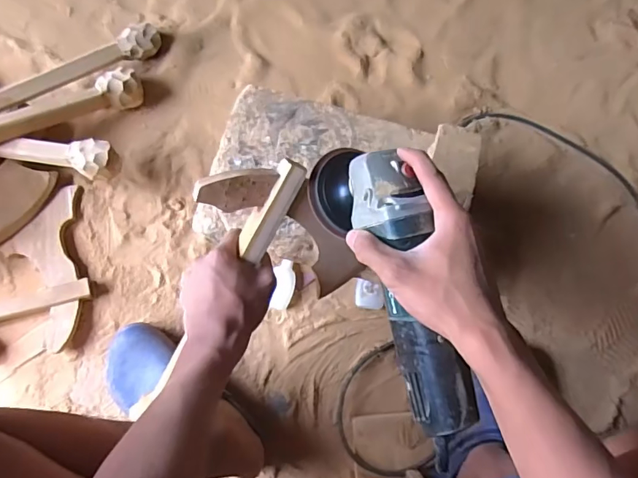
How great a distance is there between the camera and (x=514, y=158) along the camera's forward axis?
0.787 m

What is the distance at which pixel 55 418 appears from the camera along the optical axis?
36.9 centimetres

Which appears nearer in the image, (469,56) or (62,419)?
(62,419)

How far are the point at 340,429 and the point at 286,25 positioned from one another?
657mm

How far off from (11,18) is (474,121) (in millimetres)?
767

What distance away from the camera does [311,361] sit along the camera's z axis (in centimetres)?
70.4

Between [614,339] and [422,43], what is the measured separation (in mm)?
584

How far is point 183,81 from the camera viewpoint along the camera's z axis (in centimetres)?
76.6

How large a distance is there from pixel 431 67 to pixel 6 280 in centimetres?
75.5

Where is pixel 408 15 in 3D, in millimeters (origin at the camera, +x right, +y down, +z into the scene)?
(156, -390, 817)

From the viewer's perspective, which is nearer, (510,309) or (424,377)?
(424,377)

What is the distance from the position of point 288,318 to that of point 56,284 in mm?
341

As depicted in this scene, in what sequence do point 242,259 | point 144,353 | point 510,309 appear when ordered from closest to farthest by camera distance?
point 242,259
point 144,353
point 510,309

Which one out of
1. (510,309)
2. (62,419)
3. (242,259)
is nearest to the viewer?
(62,419)

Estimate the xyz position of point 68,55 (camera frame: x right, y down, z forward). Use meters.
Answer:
(-0.398, -0.292, 0.743)

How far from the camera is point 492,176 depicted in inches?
30.55

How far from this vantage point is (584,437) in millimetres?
305

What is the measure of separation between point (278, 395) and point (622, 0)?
91.4 centimetres

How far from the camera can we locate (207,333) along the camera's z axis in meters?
0.445

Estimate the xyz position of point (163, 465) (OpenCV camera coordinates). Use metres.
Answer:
(-0.107, 0.157, 0.322)

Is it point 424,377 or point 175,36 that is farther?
point 175,36

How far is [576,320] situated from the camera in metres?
0.751

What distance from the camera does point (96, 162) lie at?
0.637 metres
